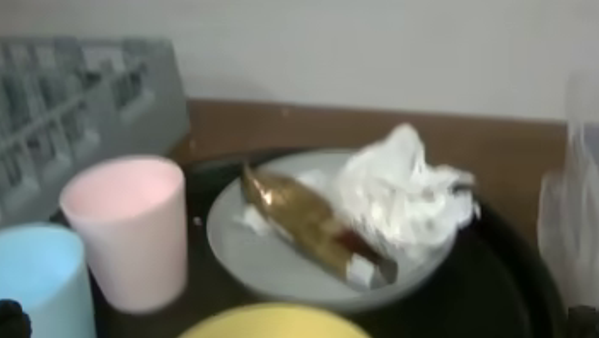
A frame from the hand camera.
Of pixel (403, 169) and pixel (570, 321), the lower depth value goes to pixel (570, 321).
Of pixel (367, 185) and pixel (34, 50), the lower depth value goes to pixel (367, 185).
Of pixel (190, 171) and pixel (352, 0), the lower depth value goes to pixel (190, 171).
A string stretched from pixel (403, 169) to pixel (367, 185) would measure 4.4 centimetres.
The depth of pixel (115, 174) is 38.0 centimetres.
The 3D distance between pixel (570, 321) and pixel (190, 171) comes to 44.0 centimetres.
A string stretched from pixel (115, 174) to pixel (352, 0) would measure 34.1 centimetres.
